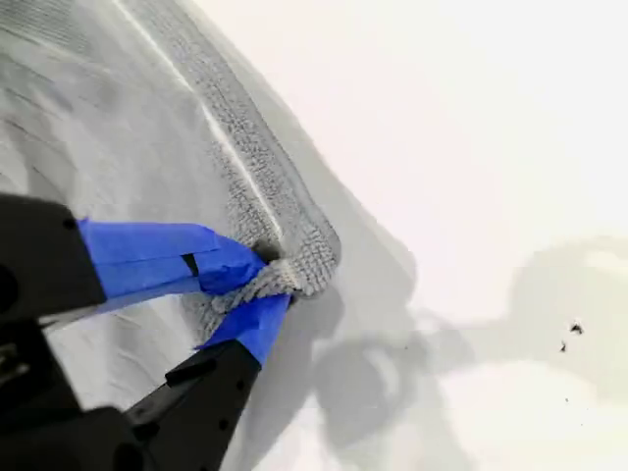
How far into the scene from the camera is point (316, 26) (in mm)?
172

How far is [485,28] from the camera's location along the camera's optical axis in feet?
0.486

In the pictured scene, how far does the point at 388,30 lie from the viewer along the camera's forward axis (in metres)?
0.161

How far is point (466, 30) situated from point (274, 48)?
7.4cm

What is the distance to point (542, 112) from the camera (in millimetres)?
146

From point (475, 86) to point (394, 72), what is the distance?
0.029 meters

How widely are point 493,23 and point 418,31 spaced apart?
0.025 m

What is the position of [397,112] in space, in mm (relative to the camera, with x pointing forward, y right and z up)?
(166, 30, 46)

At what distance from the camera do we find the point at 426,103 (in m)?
0.162

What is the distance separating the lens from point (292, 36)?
0.176m

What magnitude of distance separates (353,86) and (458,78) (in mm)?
39

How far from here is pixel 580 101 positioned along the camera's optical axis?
141 mm

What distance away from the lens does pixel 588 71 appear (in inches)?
5.42

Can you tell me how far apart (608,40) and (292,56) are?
0.108 metres

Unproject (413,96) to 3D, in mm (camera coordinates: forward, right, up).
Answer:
(164, 35, 51)

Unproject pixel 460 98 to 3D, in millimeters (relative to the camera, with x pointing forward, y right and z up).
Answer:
(157, 51, 48)

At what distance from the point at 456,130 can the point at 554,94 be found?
0.032 metres

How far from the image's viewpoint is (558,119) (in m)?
0.144
